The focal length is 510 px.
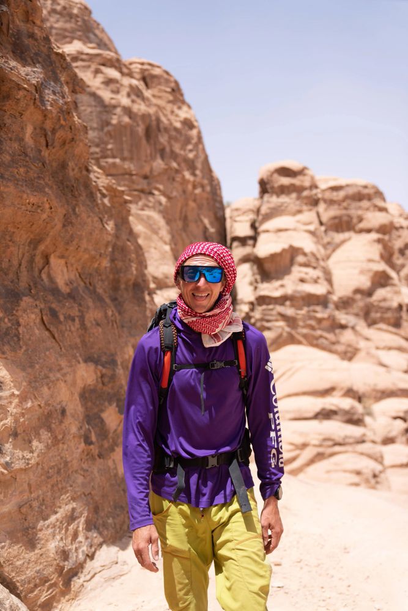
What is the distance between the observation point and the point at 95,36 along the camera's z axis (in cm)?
1428

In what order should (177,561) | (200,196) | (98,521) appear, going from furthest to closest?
(200,196) → (98,521) → (177,561)

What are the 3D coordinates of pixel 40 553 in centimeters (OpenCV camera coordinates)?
(-115, 174, 354)

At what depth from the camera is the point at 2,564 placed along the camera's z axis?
3.25m

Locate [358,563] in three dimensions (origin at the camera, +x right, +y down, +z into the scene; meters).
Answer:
(1.41, 2.37, 4.63)

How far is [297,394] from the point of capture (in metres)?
13.3

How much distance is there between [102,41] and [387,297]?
38.5 feet

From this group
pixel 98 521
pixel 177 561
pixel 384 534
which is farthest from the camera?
pixel 384 534

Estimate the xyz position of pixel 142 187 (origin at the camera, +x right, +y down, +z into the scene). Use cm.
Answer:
(-160, -306, 1305)

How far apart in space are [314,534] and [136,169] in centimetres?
1007

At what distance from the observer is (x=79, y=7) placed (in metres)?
13.7

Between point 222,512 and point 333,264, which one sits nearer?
point 222,512

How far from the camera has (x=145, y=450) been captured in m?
2.31

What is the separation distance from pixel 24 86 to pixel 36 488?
127 inches

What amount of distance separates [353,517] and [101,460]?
3314mm

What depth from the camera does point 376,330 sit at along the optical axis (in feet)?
53.3

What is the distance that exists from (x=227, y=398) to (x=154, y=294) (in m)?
9.39

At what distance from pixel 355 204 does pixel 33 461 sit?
1608 centimetres

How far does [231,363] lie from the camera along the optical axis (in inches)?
94.3

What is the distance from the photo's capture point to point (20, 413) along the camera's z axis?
3656 millimetres

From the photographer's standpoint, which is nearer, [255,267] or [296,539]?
[296,539]

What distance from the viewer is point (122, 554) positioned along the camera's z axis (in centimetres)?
427
